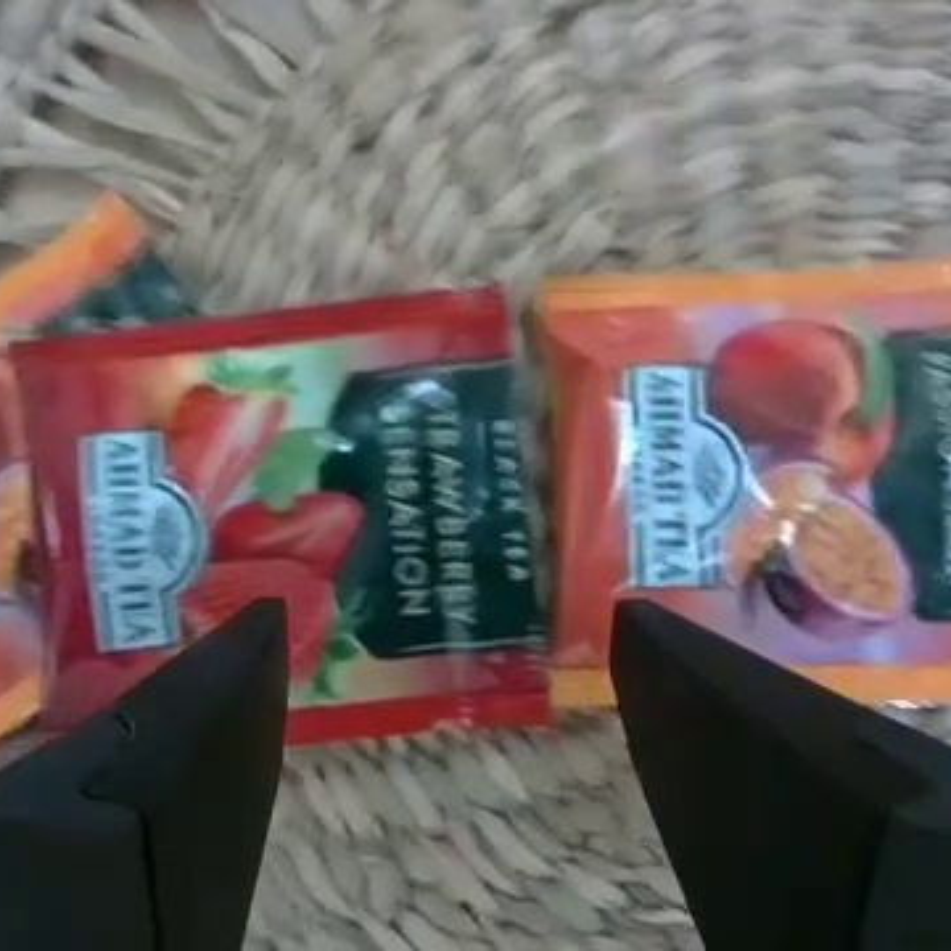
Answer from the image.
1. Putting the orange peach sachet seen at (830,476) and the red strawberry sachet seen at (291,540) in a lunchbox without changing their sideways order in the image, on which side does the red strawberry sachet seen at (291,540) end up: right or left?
left
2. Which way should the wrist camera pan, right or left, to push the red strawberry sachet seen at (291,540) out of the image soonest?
right
